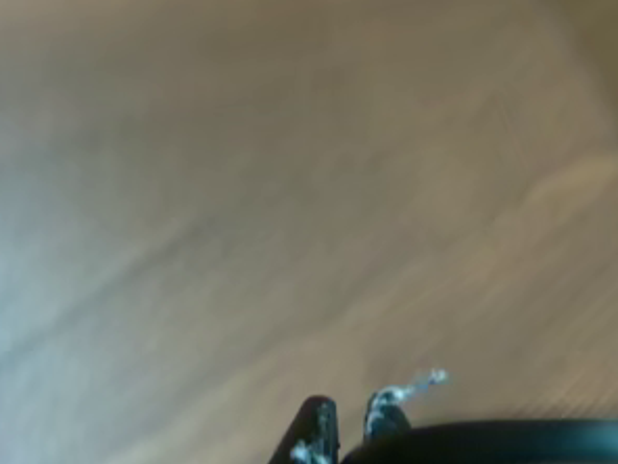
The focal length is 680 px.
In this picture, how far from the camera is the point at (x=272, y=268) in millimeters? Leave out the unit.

559

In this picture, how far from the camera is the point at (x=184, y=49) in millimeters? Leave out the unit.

577

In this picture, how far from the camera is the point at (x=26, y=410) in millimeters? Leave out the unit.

444

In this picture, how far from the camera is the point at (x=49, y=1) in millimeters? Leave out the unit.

530

